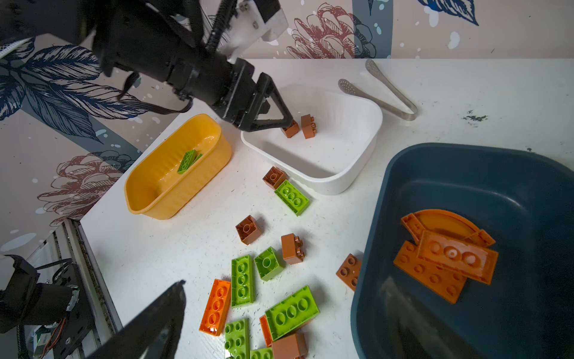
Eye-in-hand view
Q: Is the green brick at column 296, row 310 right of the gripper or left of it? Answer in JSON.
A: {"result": "right"}
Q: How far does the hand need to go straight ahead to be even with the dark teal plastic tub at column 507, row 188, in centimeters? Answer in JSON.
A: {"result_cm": 14.2}
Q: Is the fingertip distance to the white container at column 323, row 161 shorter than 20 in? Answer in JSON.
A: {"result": true}
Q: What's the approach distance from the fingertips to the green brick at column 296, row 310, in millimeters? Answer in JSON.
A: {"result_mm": 88}
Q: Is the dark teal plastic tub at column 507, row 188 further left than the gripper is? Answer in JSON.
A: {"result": false}
